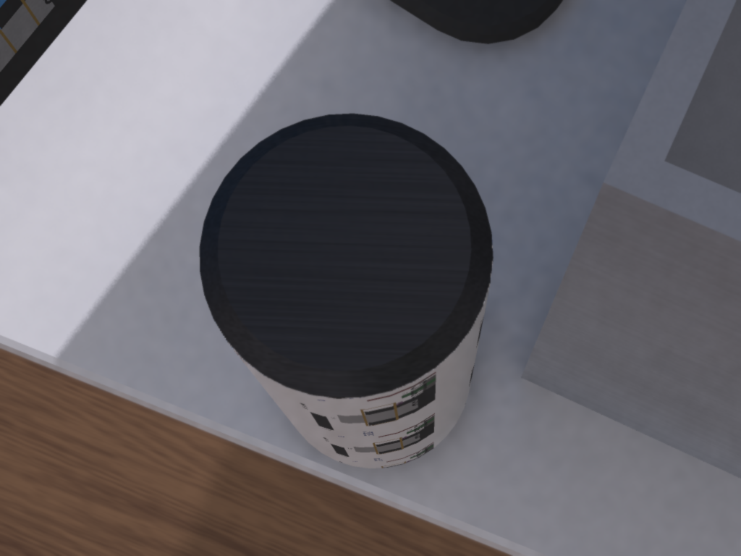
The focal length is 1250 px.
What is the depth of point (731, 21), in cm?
36.9
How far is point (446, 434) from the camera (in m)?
0.34
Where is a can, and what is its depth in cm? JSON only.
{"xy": [352, 282], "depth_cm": 21.9}
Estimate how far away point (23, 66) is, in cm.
29.5
